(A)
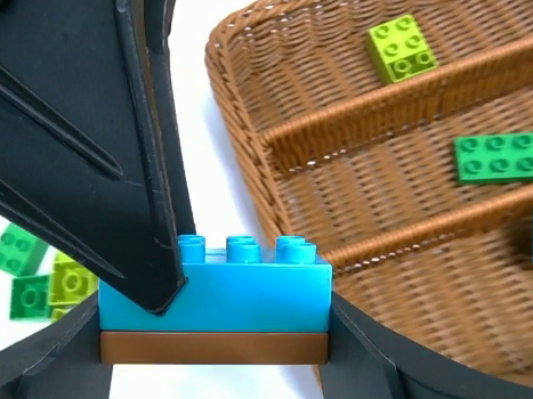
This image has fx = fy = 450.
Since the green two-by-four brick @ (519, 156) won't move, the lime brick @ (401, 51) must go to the right in the image to meet it.
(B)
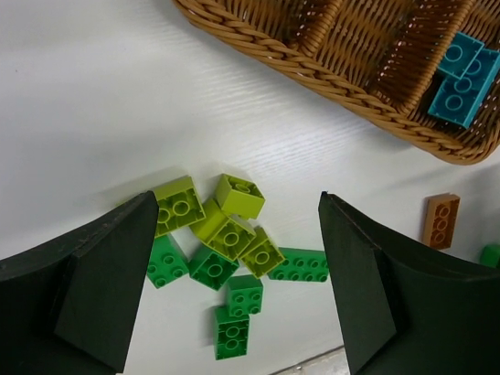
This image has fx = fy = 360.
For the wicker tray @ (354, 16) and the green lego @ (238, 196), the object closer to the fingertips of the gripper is the green lego.
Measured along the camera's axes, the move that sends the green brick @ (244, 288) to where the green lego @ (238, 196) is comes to 0 cm to the left, 9 cm up and 5 cm back.
